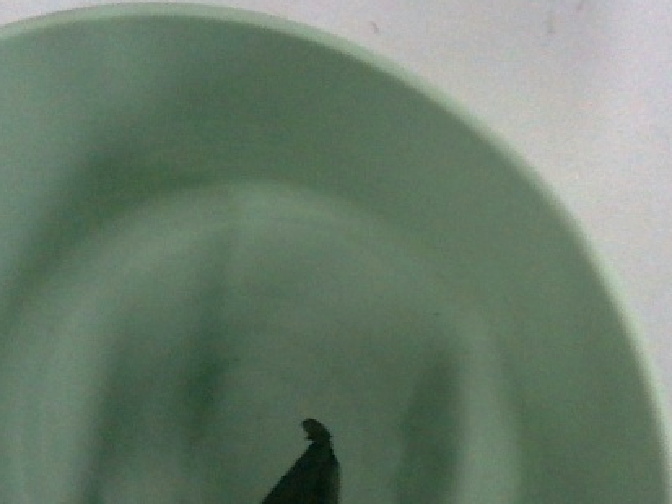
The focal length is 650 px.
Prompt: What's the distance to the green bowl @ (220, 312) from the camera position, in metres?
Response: 0.117 metres

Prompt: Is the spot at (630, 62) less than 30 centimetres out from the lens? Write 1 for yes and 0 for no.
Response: 1

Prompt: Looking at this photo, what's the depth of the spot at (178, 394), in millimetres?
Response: 117 millimetres

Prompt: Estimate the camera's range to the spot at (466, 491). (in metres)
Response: 0.105 metres

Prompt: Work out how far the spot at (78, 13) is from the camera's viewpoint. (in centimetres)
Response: 7.6 centimetres

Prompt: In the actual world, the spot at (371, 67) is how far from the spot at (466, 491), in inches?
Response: 2.8 inches

